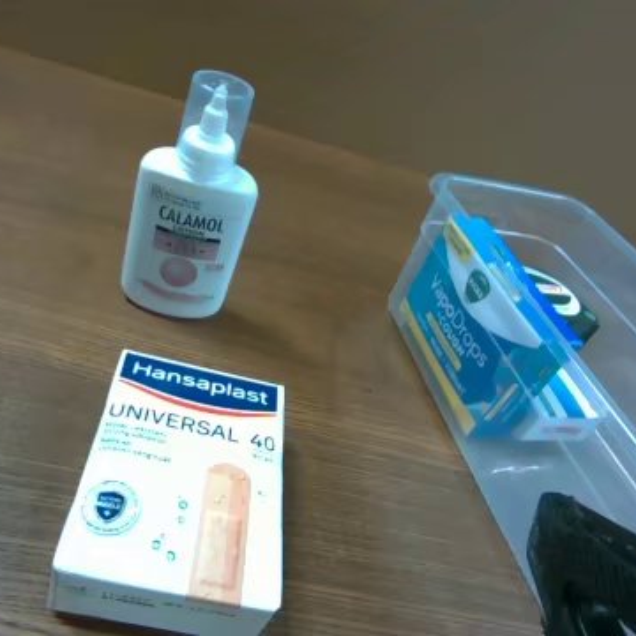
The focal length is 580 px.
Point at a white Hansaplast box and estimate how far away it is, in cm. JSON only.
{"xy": [168, 562], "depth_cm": 20.3}
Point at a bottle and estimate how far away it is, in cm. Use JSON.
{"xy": [195, 191], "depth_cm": 28.7}
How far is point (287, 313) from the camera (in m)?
0.382
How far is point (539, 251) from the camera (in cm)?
39.6
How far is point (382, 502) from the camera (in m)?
0.293
